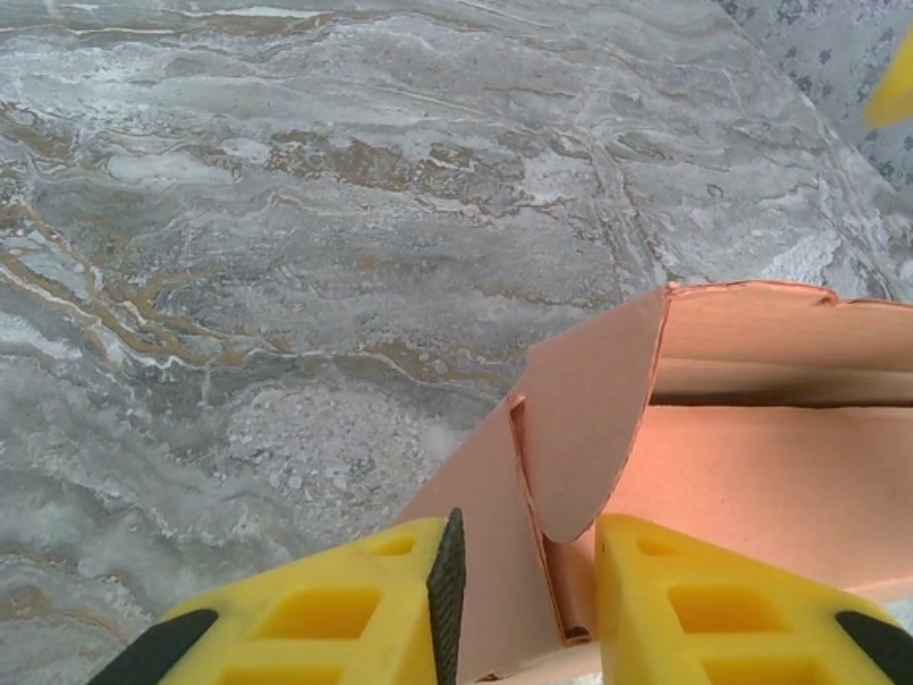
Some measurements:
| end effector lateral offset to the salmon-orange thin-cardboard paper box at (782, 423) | Right by 5.4 centimetres |
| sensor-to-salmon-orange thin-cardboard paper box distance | 12.9 centimetres |
